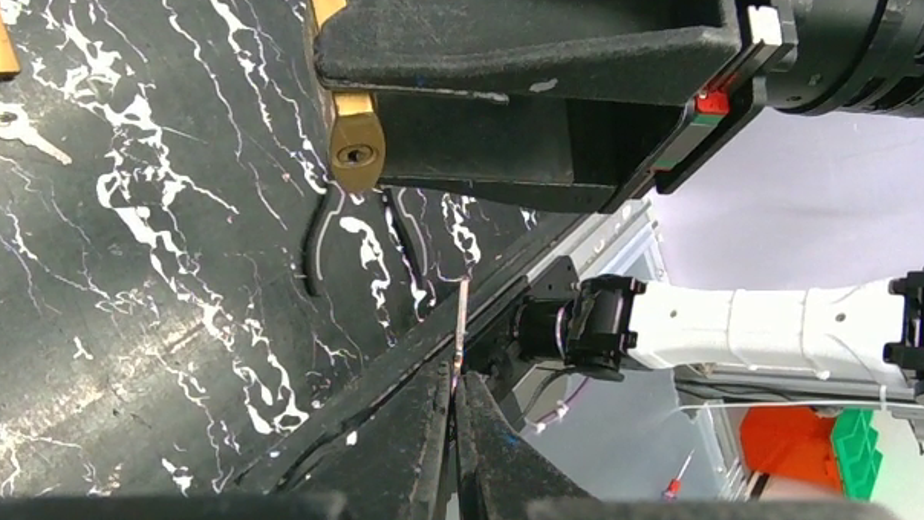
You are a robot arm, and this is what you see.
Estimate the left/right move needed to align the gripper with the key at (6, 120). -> 25.0 centimeters left
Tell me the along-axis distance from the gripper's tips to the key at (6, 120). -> Approximately 22.8 centimeters
